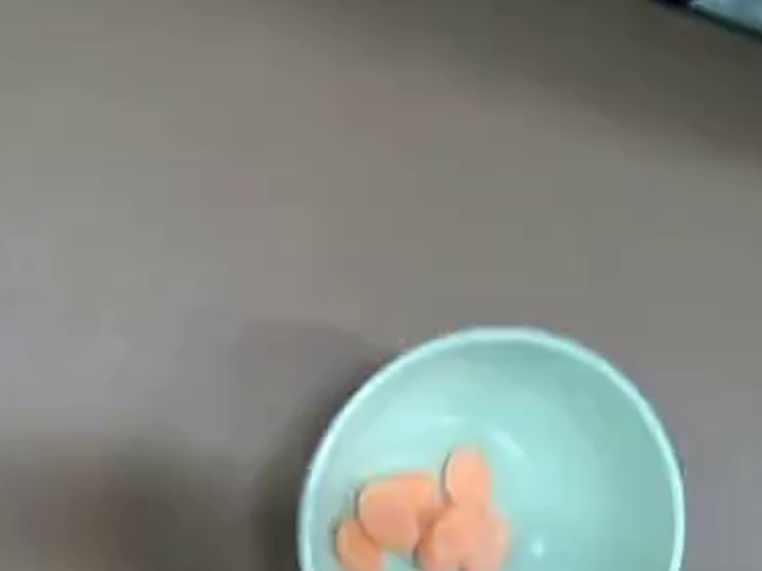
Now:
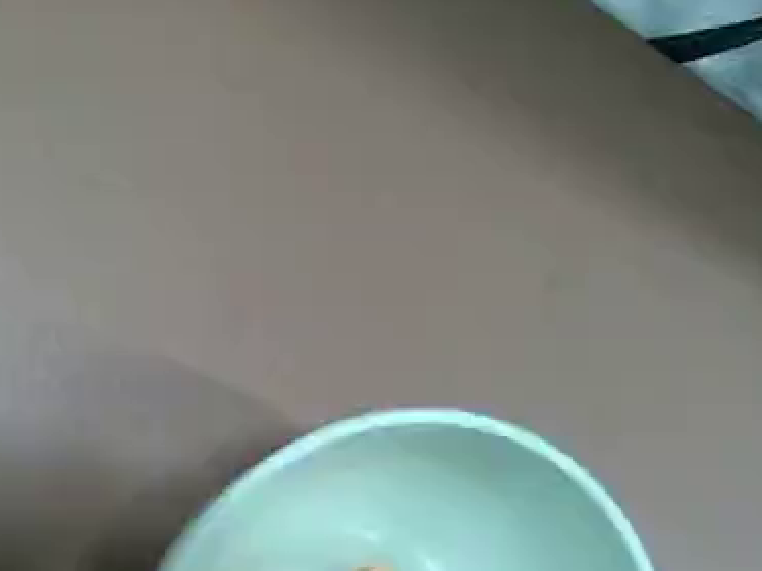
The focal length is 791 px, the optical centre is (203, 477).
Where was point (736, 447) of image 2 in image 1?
[760, 307]
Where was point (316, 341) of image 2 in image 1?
[403, 282]
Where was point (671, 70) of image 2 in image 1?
[669, 11]
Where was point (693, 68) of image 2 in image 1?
[698, 3]
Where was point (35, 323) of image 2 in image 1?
[207, 303]
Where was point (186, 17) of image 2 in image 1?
[278, 68]
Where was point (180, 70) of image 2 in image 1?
[279, 107]
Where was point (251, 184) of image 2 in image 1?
[341, 178]
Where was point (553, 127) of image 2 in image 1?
[570, 82]
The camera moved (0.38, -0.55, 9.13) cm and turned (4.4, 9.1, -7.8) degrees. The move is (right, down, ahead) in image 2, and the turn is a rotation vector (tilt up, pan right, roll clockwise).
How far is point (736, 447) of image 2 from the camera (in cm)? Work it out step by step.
Same point in image 1: (760, 307)
Lens distortion: small
With the camera's turn undone = (760, 307) rotated by (-4.4, -9.1, 7.8) degrees = (598, 443)
Disparity in x = 598 - 736 = -138 px
Pixels from centre = 598 - 203 = 395 px
Depth = (focal length · move right - pixels from centre · move ahead) / disparity = (791 · 0.38 - 395 · 9.13) / (-138) = (300.58 - 3606.35) / (-138) = -3305.77 / (-138) = 24.0 cm
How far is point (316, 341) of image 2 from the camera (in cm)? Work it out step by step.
Same point in image 1: (403, 282)
Lens distortion: small
With the camera's turn undone = (403, 282) rotated by (-4.4, -9.1, 7.8) degrees = (291, 369)
Disparity in y = 369 - 341 = 28 px
Pixels from centre = 369 - 477 = -108 px
Depth = (focal length · move down - pixels from centre · move ahead) / disparity = (791 · (-0.55) - (-108) · 9.13) / 28 = (-435.05 - (-986.04)) / 28 = 550.99 / 28 = 19.7 cm
